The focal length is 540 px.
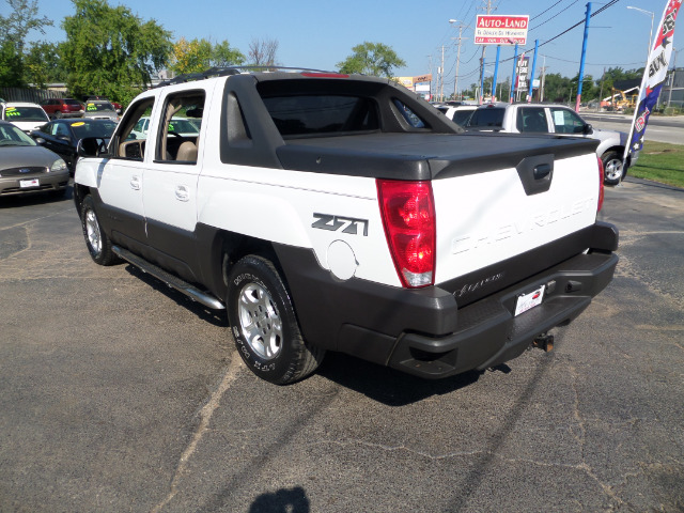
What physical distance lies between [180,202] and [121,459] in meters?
1.90

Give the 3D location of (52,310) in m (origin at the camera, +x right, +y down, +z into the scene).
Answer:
(-2.72, 0.51, 5.05)

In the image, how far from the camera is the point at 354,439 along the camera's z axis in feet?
9.99

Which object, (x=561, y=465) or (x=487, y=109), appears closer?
(x=561, y=465)

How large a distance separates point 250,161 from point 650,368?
10.4 feet

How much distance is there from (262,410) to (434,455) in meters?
1.09

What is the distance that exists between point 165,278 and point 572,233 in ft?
10.6

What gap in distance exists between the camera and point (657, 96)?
38.9 feet

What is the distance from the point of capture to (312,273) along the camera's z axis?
9.66ft

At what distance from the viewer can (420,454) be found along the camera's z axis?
2910 mm

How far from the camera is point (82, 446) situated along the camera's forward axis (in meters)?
2.98

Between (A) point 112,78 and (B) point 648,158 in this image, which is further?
(A) point 112,78

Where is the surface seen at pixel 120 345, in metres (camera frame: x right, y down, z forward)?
(-1.77, 0.71, 4.29)

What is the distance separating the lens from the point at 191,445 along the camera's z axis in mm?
3002

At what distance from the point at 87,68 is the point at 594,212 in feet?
135

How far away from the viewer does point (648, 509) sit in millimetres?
2492

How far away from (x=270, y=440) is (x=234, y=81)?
2327mm

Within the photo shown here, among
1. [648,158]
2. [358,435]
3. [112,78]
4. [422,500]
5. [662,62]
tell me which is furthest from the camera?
[112,78]

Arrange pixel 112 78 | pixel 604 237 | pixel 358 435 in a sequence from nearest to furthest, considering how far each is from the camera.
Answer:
pixel 358 435
pixel 604 237
pixel 112 78

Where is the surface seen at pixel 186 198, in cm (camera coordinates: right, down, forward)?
(-115, -43, 396)

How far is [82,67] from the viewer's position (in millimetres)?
37438

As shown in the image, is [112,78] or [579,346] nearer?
[579,346]

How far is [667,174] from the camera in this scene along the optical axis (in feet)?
47.8
